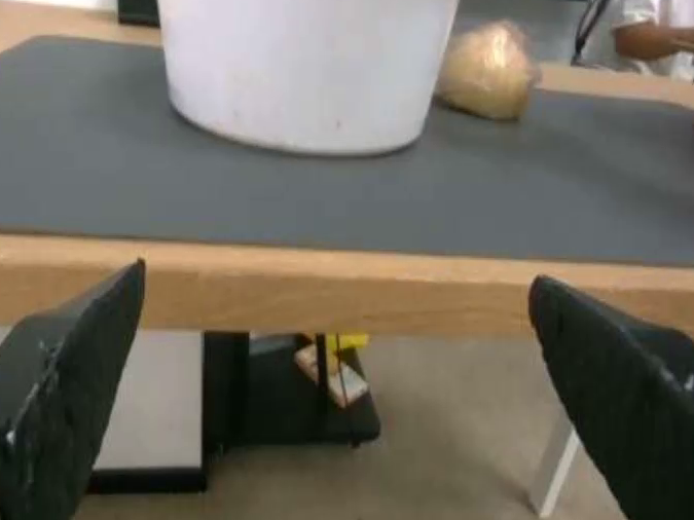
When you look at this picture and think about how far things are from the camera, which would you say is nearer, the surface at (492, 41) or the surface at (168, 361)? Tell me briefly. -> The surface at (492, 41), by the look of it.
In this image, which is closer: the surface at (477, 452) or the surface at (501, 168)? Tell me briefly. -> The surface at (501, 168) is in front.
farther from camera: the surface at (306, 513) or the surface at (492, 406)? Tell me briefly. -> The surface at (492, 406) lies farther out.
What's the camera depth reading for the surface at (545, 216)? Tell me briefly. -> Somewhere near 316 millimetres.
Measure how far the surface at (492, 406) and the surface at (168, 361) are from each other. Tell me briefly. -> About 967 millimetres.
